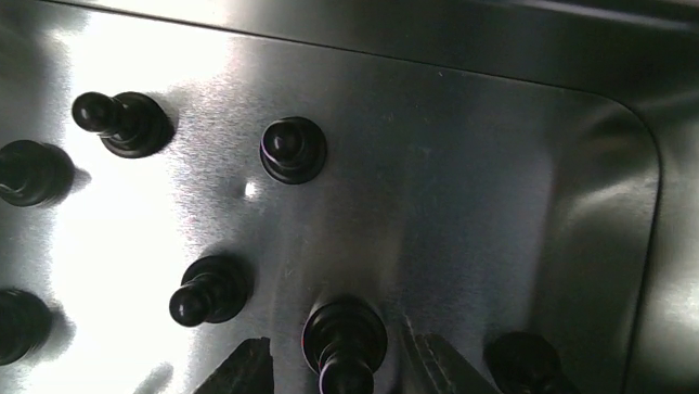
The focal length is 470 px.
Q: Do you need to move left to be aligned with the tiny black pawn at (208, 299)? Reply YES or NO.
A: YES.
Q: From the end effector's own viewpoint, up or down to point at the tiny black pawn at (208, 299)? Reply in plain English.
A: Up, in the image.
